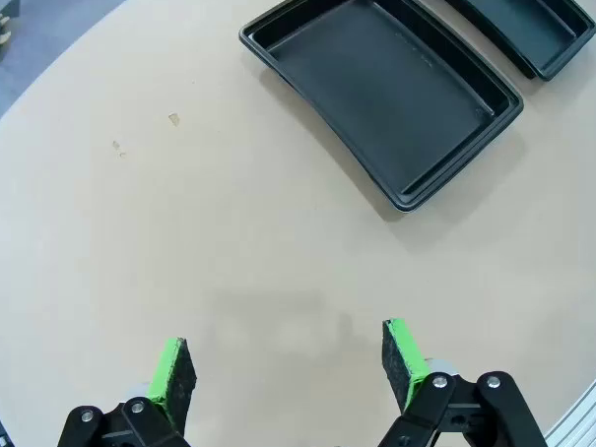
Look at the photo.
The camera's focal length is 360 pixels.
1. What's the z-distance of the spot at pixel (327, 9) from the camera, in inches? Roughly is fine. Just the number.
11
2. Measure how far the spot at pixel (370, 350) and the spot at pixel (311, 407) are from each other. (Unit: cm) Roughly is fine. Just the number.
6
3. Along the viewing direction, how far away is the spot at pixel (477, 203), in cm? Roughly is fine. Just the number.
25
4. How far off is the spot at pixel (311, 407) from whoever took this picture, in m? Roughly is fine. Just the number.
0.23
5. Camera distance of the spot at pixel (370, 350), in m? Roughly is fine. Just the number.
0.24
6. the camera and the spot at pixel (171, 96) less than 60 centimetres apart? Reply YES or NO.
YES
